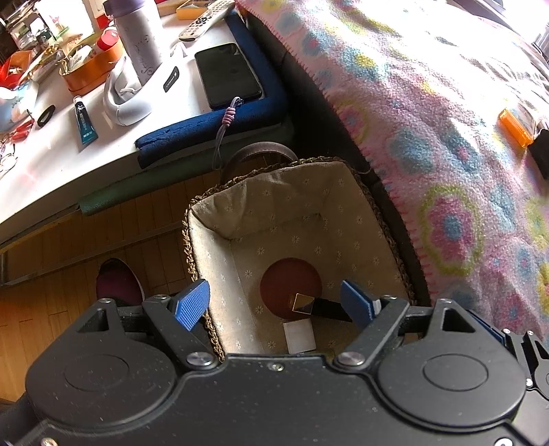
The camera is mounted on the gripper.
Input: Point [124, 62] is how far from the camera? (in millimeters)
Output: roughly 303 millimeters
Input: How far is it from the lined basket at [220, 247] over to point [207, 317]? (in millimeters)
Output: roughly 96 millimeters
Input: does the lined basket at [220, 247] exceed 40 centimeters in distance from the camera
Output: no
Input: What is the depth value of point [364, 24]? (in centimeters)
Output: roughly 26.6 centimeters
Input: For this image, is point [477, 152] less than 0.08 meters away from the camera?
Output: no
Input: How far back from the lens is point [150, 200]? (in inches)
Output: roughly 21.8 inches
